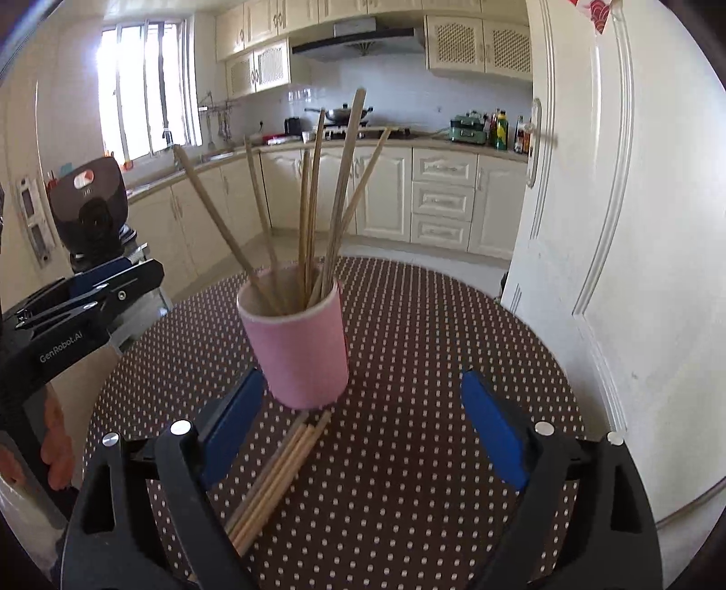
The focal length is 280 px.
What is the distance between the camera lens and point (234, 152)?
1605mm

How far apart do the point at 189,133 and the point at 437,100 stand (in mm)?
1764

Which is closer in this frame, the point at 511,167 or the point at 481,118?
the point at 511,167

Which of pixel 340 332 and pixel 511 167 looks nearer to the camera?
pixel 340 332

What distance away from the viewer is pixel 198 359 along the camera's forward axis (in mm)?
257

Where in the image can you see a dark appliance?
(91,204)

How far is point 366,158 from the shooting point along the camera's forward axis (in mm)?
1477

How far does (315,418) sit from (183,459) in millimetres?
165

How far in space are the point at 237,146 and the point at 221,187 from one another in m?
0.767

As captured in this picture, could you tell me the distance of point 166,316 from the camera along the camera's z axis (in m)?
0.318

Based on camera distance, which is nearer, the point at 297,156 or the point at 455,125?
the point at 455,125

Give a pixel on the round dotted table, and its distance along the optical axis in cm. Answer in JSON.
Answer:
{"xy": [431, 327], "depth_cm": 28.9}

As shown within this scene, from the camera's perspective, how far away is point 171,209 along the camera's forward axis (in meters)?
1.159

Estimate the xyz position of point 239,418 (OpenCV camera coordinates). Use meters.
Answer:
(-0.043, 0.043, 0.085)

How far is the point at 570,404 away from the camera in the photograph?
7.51 inches

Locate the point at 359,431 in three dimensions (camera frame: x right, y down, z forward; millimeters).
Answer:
(-3, 103, 197)

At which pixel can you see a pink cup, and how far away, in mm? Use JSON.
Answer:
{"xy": [297, 349], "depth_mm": 176}

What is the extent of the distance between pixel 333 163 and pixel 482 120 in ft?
3.148

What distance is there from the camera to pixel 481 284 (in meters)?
1.415

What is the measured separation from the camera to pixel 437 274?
371 millimetres

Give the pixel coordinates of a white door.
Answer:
(635, 204)
